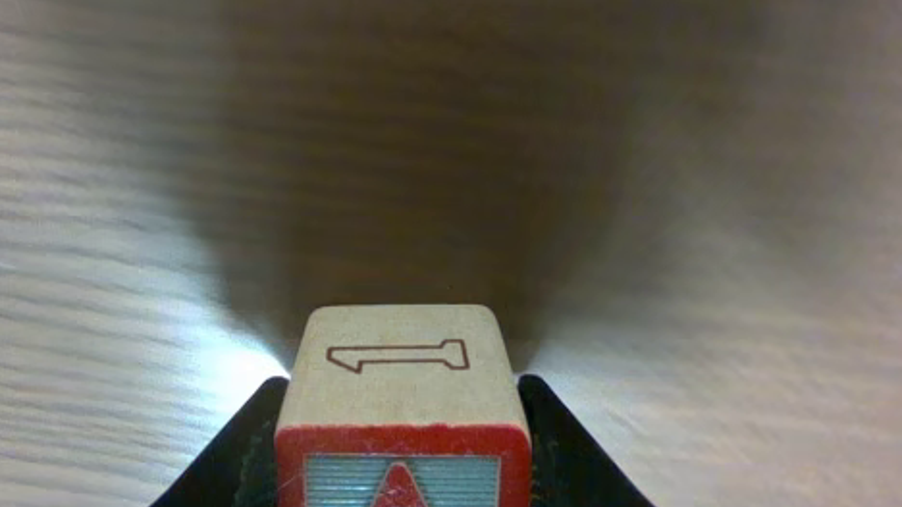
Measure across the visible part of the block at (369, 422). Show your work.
Actual span ≈ 2.8 cm
Opposite edges: (278, 422), (525, 422)
Apparent span = 525 - 278 = 247 px
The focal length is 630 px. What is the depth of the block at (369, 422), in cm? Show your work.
Distance = focal length * actual span / apparent span = 630 * 2.8 / 247 = 7.1 cm
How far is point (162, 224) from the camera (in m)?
0.094
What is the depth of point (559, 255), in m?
0.095
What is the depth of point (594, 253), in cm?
9.5
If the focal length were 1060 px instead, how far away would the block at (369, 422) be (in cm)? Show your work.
Distance = focal length * actual span / apparent span = 1060 * 2.8 / 247 = 12.0 cm
